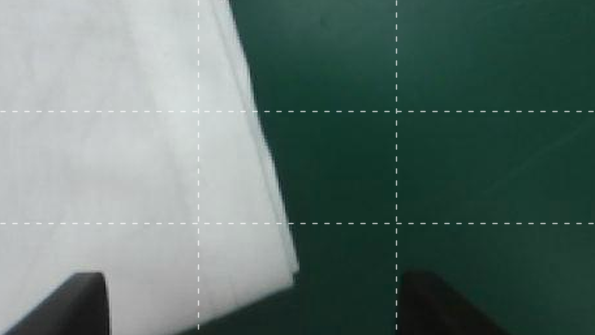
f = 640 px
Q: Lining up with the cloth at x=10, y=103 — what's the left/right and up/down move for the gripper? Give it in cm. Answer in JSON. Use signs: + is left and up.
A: {"left_cm": 6.2, "up_cm": 2.4}
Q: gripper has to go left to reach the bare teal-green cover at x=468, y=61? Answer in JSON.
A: {"value": false}
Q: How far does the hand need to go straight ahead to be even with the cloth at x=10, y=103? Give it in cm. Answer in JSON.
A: {"value_cm": 5.7}
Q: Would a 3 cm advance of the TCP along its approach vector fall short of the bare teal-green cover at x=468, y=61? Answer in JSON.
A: {"value": true}
